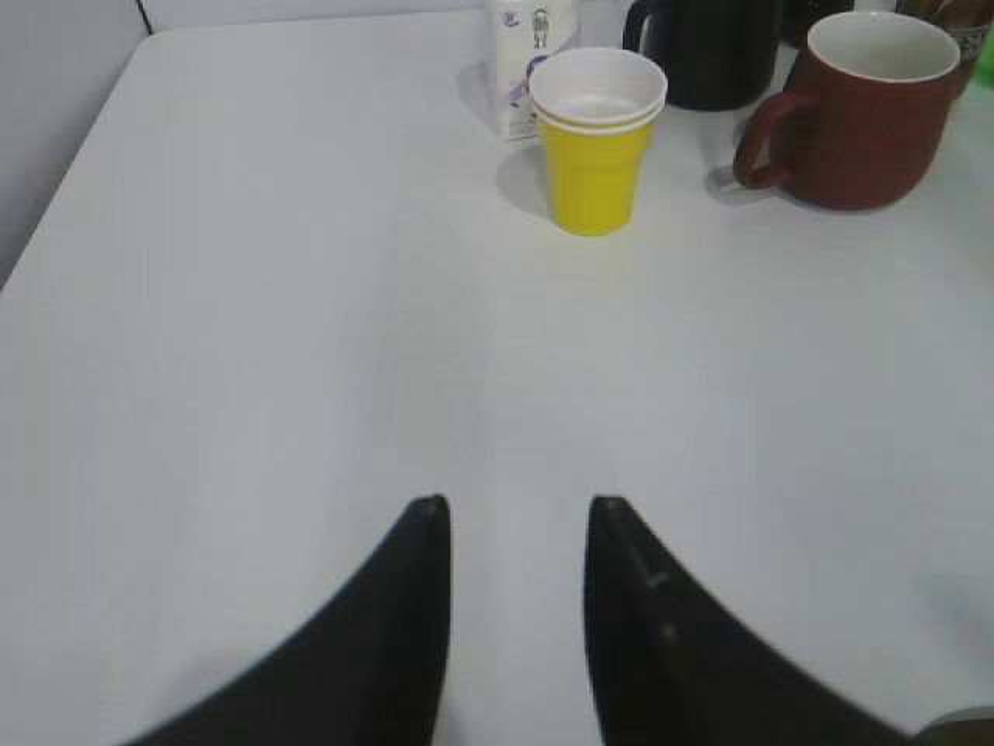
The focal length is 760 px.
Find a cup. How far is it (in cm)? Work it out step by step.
Position in the image: (854, 125)
Edges: (785, 88), (940, 138)
Size in pixels = √((940 − 785)² + (138 − 88)²) = 163 px
Actual size ≈ 8.7 cm
Distance from the camera = focal length × actual size / size in pixels = 760 × 8.7 / 163 = 40.6 cm
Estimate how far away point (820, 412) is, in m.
0.348
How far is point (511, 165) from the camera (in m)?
0.495
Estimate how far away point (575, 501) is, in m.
0.324
